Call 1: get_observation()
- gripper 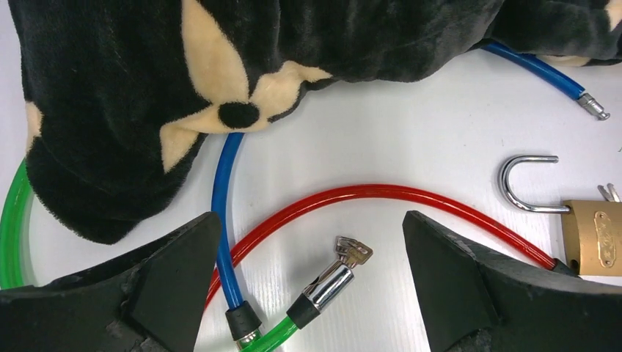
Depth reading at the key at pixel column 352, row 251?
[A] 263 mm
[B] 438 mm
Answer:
[A]
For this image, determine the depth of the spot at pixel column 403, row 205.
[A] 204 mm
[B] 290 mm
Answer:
[B]
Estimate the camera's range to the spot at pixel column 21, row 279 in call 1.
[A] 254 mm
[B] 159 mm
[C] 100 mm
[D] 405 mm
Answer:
[A]
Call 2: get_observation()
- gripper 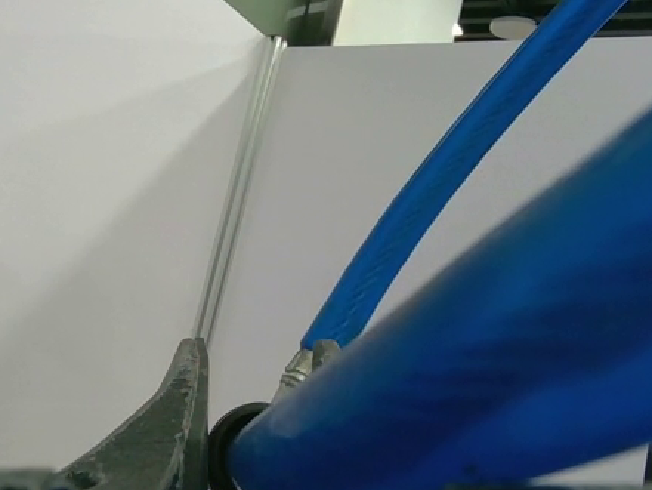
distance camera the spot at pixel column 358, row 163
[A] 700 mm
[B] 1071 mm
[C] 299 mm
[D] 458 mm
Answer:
[B]
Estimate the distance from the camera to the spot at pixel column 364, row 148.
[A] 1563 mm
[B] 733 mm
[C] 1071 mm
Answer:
[C]
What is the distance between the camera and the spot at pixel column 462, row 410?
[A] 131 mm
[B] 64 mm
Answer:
[B]
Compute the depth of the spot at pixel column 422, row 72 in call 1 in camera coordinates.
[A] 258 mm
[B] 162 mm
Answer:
[A]
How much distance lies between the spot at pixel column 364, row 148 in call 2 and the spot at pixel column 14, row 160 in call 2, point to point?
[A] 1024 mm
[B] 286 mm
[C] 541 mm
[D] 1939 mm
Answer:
[C]
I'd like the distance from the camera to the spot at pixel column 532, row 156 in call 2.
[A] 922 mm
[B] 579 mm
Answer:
[A]
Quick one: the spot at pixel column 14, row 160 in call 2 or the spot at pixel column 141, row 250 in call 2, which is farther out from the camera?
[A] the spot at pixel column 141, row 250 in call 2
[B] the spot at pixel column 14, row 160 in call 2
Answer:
[A]
